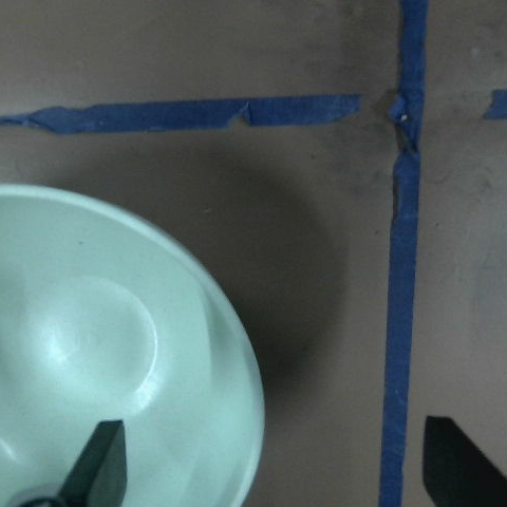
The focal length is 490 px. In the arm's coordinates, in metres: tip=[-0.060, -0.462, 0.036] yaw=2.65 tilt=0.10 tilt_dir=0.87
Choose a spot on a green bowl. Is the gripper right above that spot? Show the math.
Green bowl: at (54, 316)
Going straight down, the gripper lands at: (267, 380)
Offset right in the image ≈ -0.082 m
Offset up in the image ≈ 0.030 m
Image right, in the arm's axes = (cos(yaw), sin(yaw)) = (cos(2.65), sin(2.65)) = (-0.882, 0.472)
Image up, in the arm's axes = (-sin(yaw), cos(yaw)) = (-0.472, -0.882)
Move = offset right × image right + offset up × image up = -0.082 × (-0.882, 0.472) + 0.030 × (-0.472, -0.882) = (0.058, -0.065) m
Target = tip + move = (-0.060, -0.462) + (0.058, -0.065) = (-0.002, -0.527) m
Distance to move = √(0.058² + (-0.065)²) = 0.087 m
Lined up (within 0.02 m)? 0.087 ≥ 0.02, so no
